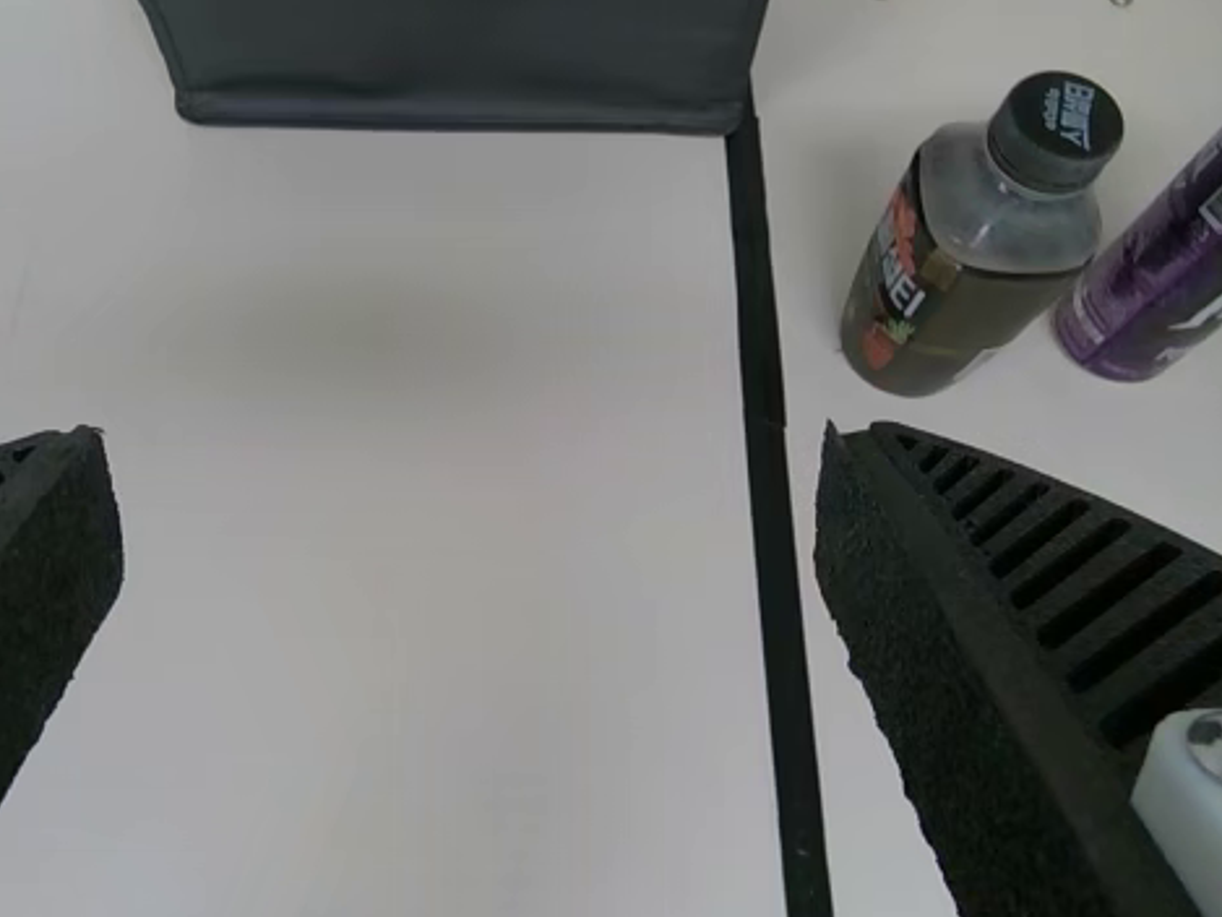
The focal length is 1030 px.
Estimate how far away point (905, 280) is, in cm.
40.8
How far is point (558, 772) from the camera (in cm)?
40.9
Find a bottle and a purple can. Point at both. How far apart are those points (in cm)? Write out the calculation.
Bottle: pixel (975, 240), depth ≈ 37.4 cm
Purple can: pixel (1218, 235), depth ≈ 39.2 cm
Gap across the image ≈ 10.3 cm
Depth gap = 39.2 − 37.4 = 1.8 cm
Straight-line distance = √(gap across the image² + depth gap²) = √(10.3² + 1.8²) = 10.5 cm
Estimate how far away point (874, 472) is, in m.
0.101
